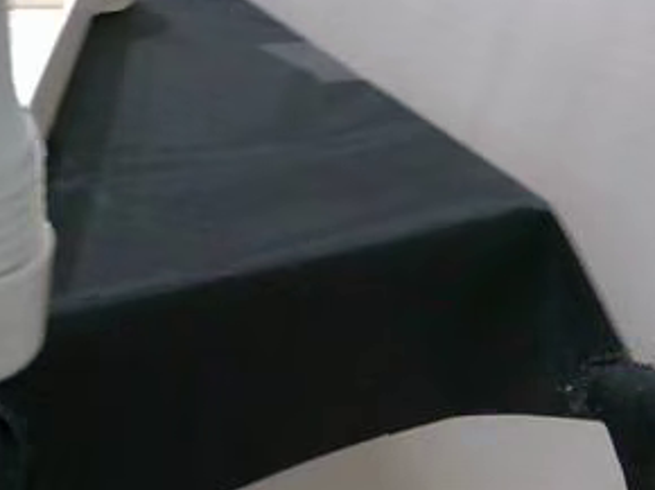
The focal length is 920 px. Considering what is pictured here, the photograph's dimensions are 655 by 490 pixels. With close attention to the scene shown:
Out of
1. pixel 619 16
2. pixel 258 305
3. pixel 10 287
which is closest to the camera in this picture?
pixel 10 287

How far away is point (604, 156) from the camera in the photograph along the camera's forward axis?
0.510 meters

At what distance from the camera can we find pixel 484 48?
21.82 inches

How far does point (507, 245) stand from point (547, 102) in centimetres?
16.4

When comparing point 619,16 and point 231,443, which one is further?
point 619,16

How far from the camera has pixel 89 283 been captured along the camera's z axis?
0.916ft

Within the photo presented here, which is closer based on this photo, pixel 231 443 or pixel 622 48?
pixel 231 443

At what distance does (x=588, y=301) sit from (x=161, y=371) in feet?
0.698

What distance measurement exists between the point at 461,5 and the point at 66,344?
37.4 centimetres

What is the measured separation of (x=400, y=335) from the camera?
1.222ft

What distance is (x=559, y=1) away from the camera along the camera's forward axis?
1.689 feet

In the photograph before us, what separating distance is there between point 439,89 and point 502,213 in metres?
0.211

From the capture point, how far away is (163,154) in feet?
1.241

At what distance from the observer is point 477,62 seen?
0.559m

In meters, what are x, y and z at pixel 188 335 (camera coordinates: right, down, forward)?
(-0.046, 0.030, 0.297)

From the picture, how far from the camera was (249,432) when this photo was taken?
334 millimetres

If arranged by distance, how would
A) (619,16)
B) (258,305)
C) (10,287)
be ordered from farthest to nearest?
(619,16)
(258,305)
(10,287)

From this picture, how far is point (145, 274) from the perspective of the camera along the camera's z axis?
0.291 metres

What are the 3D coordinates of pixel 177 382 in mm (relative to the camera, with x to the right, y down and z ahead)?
(-50, 46, 301)

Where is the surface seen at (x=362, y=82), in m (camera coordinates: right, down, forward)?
(0.016, -0.080, 0.474)

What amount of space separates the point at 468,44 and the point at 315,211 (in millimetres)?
245

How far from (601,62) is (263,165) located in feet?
0.704
